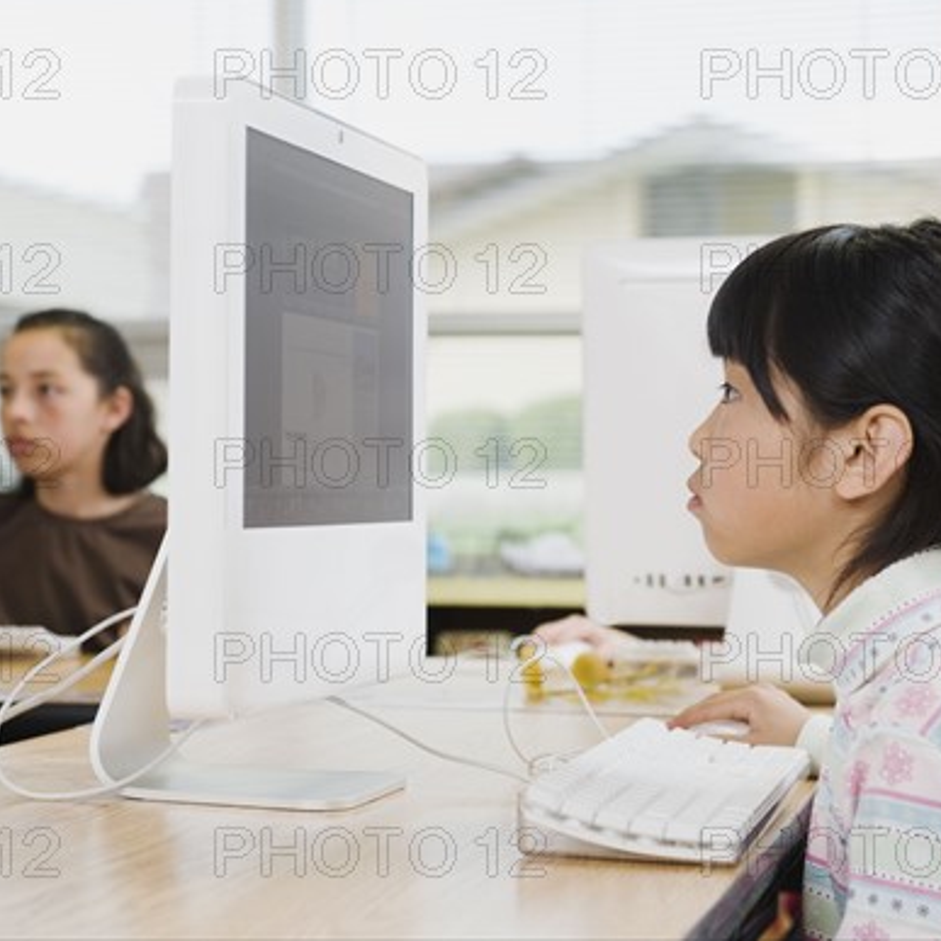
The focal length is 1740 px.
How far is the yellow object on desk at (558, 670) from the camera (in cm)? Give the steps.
Opposite edges: (519, 669), (611, 667)
Physical size ≈ 10.7 cm
Apparent size = √((611 - 519)² + (669 - 667)²) = 92 px
Depth = focal length · physical size / apparent size = 1740 · 10.7 / 92 = 202.4 cm
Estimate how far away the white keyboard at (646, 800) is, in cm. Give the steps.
Opposite edges: (530, 781), (783, 802)
Physical size ≈ 16.4 cm
Apparent size = √((783 - 530)² + (802 - 781)²) = 254 px
Depth = focal length · physical size / apparent size = 1740 · 16.4 / 254 = 112.3 cm
